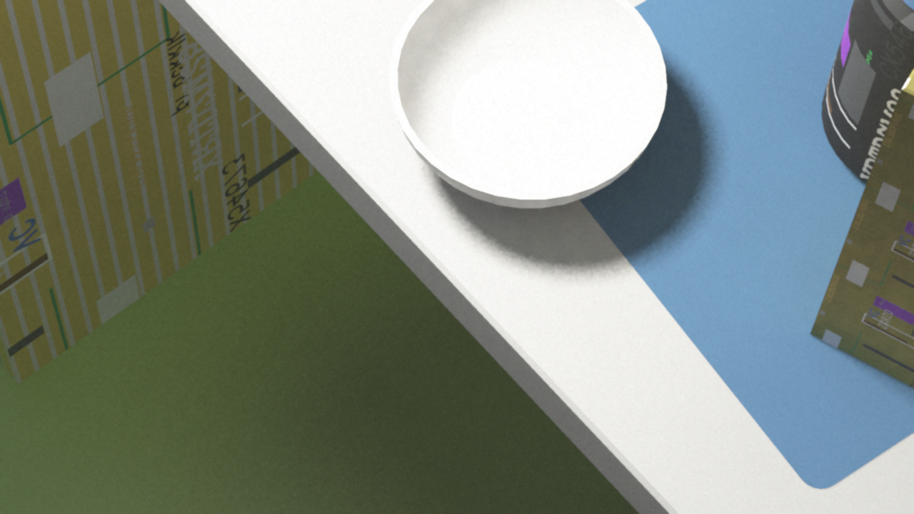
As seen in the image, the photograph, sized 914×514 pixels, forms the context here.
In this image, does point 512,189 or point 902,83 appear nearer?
point 902,83

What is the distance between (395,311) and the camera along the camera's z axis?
1.93 meters

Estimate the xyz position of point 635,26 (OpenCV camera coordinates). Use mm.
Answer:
(72, -92, 947)

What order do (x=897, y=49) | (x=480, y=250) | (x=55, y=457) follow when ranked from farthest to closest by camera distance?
(x=55, y=457)
(x=480, y=250)
(x=897, y=49)

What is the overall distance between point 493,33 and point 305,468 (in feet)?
3.09

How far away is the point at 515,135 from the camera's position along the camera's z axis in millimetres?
957

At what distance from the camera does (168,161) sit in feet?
5.88

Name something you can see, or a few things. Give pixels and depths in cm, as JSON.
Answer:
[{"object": "bowl", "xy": [528, 95], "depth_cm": 96.6}]

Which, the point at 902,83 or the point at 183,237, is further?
the point at 183,237

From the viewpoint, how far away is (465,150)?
3.127 feet

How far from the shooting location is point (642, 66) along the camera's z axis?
94.9cm

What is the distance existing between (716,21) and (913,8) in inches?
5.92

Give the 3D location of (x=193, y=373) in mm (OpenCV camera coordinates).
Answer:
(-211, 94, 1900)

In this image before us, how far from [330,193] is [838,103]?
1.08 meters

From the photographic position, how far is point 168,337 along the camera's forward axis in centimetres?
191.5

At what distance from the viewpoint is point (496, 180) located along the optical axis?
3.102 ft

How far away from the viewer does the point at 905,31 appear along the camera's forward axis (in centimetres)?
85.9
